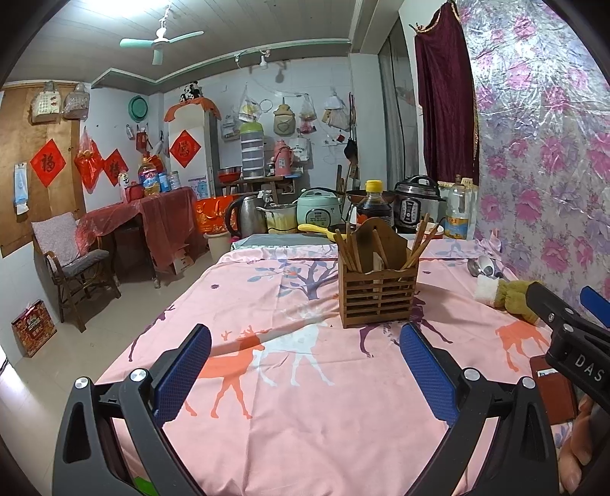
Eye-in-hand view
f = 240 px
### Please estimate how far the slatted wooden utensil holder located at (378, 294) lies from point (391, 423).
about 0.235m

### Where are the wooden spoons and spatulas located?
The wooden spoons and spatulas are in a slatted wooden holder.

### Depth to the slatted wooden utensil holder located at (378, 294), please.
about 0.417m

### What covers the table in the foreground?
The table is covered with a pink cloth printed with animals and trees.

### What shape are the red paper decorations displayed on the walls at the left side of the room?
The red paper decorations are diamond-shaped.

